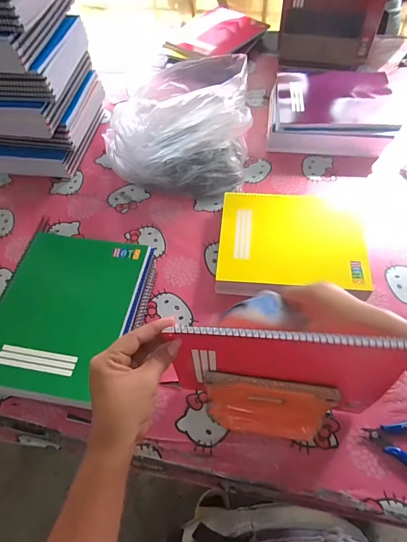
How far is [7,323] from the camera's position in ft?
1.676

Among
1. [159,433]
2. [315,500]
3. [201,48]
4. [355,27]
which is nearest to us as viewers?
[315,500]

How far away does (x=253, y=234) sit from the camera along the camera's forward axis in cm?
62.0

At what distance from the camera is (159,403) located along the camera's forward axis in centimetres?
50.5

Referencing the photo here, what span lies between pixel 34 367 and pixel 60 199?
1.343 feet

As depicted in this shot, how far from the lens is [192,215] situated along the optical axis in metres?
0.705

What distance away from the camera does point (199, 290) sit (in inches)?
23.92

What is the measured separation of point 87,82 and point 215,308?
59.8cm

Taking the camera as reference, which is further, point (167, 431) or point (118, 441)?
point (167, 431)

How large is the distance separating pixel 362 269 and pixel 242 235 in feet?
0.686

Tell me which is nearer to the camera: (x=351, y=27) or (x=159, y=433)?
(x=159, y=433)

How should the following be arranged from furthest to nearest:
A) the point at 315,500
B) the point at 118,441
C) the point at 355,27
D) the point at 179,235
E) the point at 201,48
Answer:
the point at 201,48
the point at 355,27
the point at 179,235
the point at 315,500
the point at 118,441

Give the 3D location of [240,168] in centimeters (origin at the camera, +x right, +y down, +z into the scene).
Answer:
(7.7, -21.5, 72.9)

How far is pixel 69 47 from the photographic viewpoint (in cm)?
66.5

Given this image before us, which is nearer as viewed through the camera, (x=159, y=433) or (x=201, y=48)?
(x=159, y=433)

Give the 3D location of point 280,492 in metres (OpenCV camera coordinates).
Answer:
(0.097, 0.279, 0.438)

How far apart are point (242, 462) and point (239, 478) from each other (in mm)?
19

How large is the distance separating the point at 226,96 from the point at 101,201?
1.076 feet

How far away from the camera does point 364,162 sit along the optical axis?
29.58 inches

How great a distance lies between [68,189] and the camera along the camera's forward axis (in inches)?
29.98

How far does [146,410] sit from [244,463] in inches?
8.67

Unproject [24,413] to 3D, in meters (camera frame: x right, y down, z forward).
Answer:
(-0.263, 0.210, 0.512)

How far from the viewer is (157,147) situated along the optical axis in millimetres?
672
